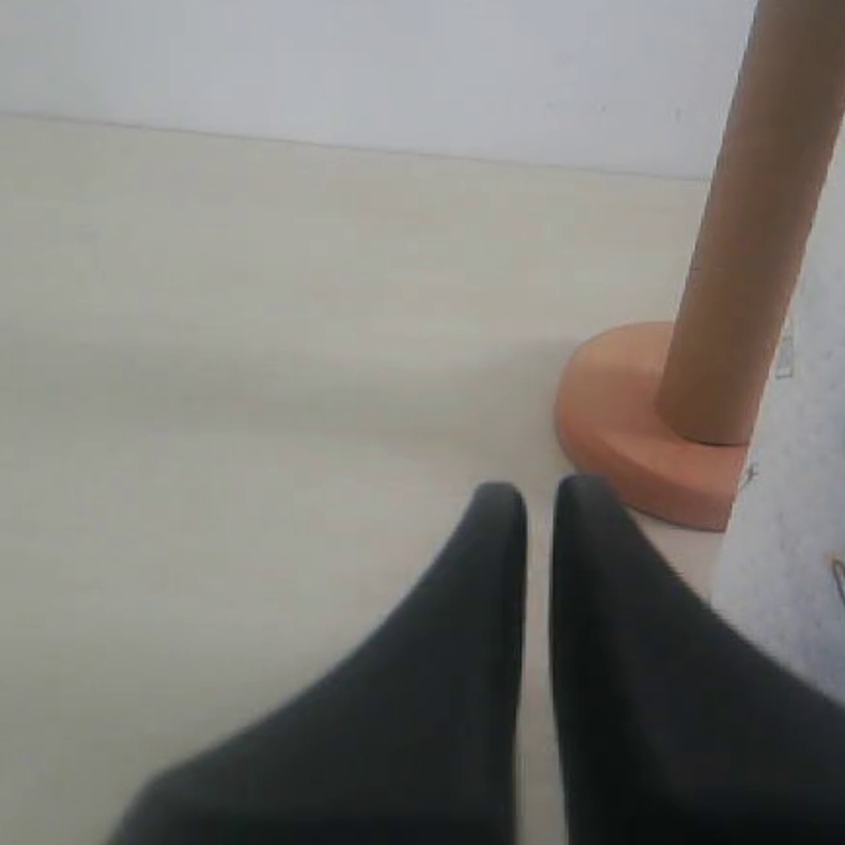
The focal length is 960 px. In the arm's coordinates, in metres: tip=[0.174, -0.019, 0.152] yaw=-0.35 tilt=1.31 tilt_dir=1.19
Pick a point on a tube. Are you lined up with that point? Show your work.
Tube: pixel (766, 185)
Spot straight below the gripper: below the picture
Offset right in the picture ~ 0.089 m
Offset up in the picture ~ 0.240 m
Picture right, in the arm's axes = (cos(yaw), sin(yaw)) = (cos(-0.35), sin(-0.35)) = (0.939, -0.343)
Picture up, in the arm's axes = (-sin(yaw), cos(yaw)) = (0.343, 0.939)
Move = offset right * picture right + offset up * picture up = 0.089 * (0.939, -0.343) + 0.240 * (0.343, 0.939) = (0.166, 0.195) m
Target = tip + move = (0.174, -0.019) + (0.166, 0.195) = (0.340, 0.176) m
Length of the move = sqrt(0.166**2 + 0.195**2) = 0.256 m
Lined up (within 0.02 m)? 0.256 >= 0.02, so no
